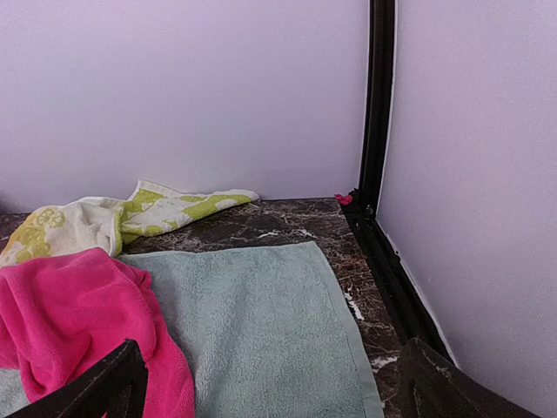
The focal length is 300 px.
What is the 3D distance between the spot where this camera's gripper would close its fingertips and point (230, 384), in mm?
142

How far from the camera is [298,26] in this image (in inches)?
14.77

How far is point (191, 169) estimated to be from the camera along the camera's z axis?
18.77 inches

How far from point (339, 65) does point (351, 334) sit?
0.366 meters

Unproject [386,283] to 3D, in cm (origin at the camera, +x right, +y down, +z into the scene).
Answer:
(13.9, 8.8, 33.2)

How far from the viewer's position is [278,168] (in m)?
0.484

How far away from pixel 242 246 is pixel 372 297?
0.169 metres

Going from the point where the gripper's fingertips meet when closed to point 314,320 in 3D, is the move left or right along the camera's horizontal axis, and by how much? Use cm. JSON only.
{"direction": "right", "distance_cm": 4.0}

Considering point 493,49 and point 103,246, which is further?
point 103,246

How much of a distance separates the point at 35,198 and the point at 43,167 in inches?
3.21

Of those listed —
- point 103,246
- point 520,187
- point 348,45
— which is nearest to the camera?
point 520,187

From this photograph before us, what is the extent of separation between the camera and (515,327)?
6.91 inches

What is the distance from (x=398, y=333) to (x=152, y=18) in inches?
19.89

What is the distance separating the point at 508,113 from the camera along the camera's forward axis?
18.2cm

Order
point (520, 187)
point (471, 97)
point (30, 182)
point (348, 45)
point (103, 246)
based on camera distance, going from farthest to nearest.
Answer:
1. point (30, 182)
2. point (348, 45)
3. point (103, 246)
4. point (471, 97)
5. point (520, 187)

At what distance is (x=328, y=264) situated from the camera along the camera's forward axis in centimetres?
33.0

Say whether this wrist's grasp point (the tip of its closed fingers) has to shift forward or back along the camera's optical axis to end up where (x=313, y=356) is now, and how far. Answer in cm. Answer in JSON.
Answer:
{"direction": "forward", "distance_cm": 13.1}

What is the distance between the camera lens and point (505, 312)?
19.1 cm

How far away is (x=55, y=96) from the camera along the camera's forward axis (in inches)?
15.51

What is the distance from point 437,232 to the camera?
12.18 inches

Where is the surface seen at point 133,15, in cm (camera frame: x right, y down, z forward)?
(-20.5, -29.0, 34.8)

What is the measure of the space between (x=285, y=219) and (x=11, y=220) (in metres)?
0.534

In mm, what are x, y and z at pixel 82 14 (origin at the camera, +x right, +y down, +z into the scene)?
(-296, -307, 334)

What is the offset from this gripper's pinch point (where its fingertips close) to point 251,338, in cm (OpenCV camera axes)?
(-1.7, 6.0, 15.0)

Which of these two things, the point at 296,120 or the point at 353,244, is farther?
the point at 296,120

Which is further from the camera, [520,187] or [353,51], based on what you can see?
[353,51]

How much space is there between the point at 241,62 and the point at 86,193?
1.197 ft
